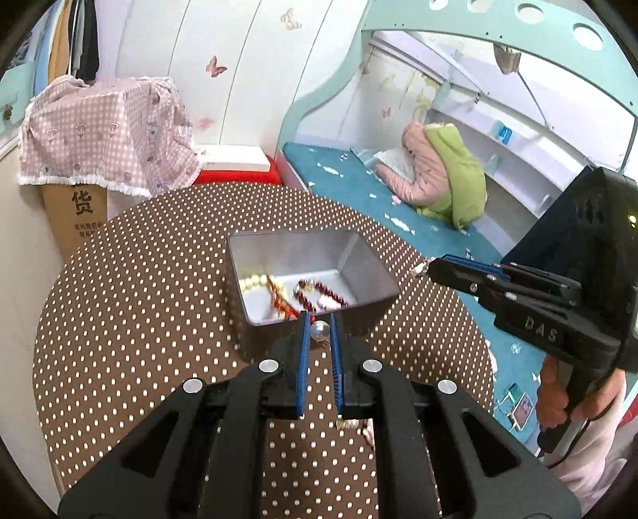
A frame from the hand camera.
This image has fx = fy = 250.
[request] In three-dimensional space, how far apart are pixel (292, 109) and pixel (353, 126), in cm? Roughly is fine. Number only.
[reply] 47
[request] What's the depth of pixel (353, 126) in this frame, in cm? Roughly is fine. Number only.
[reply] 156
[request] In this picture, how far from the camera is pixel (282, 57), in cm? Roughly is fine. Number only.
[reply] 106
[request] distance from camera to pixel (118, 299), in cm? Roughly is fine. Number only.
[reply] 18
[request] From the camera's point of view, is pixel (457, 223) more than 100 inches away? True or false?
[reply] false
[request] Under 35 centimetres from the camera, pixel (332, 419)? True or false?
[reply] true
